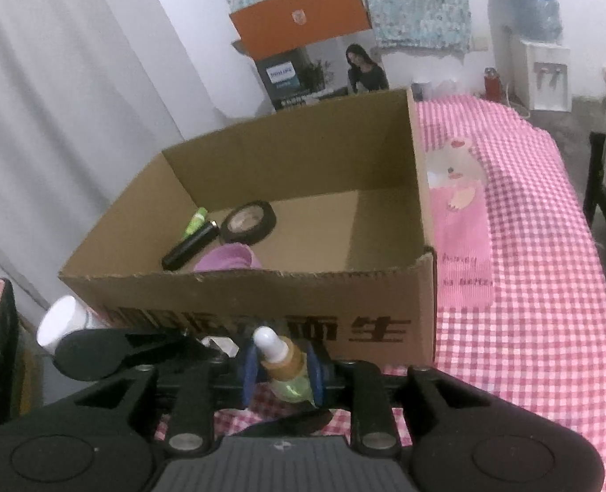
**Question:** i need the depth for the point at (120,169)
Roughly is fine. Don't use digits.
**Answer:** forty-seven inches

**Question:** What's the distance to the point at (490,73) from the camera position? Roughly is fine. Don't use digits.
**Answer:** forty-eight inches

**Question:** How far off is the point at (89,148) from the point at (120,169)? Roughly is fine. Don't use digits.
**Answer:** seven inches

